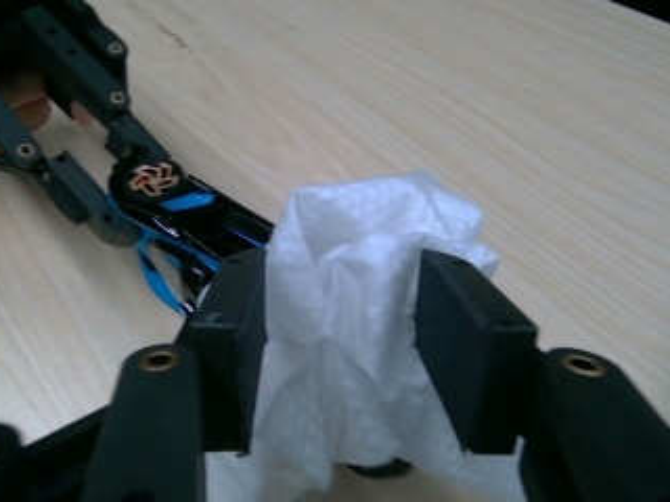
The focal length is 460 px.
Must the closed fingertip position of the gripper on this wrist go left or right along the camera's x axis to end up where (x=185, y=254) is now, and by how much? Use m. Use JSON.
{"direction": "left", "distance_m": 0.050}

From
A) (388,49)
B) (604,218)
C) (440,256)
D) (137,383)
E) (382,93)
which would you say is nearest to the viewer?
(137,383)

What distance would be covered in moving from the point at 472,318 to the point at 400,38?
0.335 metres

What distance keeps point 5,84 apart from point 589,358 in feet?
0.770

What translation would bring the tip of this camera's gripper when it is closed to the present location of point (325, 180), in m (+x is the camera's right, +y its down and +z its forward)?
(-0.005, -0.046, 0.142)

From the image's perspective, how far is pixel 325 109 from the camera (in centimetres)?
29.6

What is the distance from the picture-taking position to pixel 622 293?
22.3 cm

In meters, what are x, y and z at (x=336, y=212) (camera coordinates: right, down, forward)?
(0.000, -0.010, 0.114)

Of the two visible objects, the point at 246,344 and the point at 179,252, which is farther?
the point at 179,252

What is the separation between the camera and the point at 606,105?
12.60 inches

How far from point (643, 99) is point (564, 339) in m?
0.218

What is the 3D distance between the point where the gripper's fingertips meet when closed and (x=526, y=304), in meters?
0.136

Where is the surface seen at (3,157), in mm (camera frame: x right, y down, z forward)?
(-120, -34, 155)

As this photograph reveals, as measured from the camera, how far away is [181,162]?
0.255m

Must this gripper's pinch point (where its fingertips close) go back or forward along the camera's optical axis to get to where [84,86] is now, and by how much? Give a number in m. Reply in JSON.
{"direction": "forward", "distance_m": 0.061}

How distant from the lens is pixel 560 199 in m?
0.260

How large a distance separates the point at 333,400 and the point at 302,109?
23.0cm

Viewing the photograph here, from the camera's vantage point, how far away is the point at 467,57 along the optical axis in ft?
1.146

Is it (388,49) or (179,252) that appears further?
(388,49)

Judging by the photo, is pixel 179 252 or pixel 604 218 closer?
pixel 179 252

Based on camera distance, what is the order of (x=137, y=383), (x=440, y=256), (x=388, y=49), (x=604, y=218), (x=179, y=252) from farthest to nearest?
(x=388, y=49)
(x=604, y=218)
(x=179, y=252)
(x=440, y=256)
(x=137, y=383)

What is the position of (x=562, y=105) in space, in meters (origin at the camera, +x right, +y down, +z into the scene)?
(0.151, -0.097, 0.317)

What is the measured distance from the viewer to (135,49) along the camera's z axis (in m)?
0.327

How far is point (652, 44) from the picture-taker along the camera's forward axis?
1.241 feet

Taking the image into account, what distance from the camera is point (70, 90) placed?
0.602 ft

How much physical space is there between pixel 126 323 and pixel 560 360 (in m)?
0.173

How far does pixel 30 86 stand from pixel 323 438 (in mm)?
204
